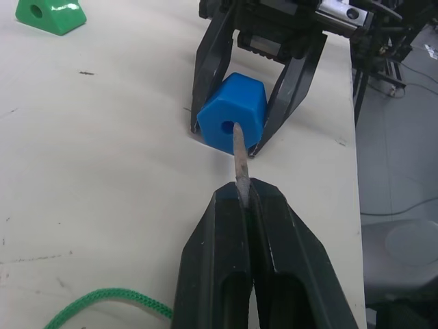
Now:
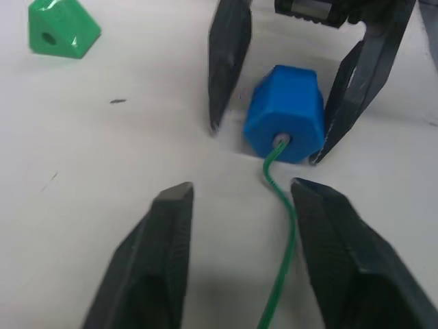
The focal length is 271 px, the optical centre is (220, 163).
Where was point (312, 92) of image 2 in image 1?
moved
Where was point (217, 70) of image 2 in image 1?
moved
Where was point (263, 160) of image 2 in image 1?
moved
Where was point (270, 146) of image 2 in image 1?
moved
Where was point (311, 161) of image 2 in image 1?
moved
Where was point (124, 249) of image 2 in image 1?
on the gripper
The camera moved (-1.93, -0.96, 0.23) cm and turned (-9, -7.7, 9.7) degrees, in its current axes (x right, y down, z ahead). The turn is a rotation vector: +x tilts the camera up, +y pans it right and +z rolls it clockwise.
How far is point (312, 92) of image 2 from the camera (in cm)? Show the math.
In image 1: it moved, so can't triangulate
Depth ≈ 10.6 cm
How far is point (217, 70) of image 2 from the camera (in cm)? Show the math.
In image 1: it moved, so can't triangulate
Depth ≈ 11.3 cm
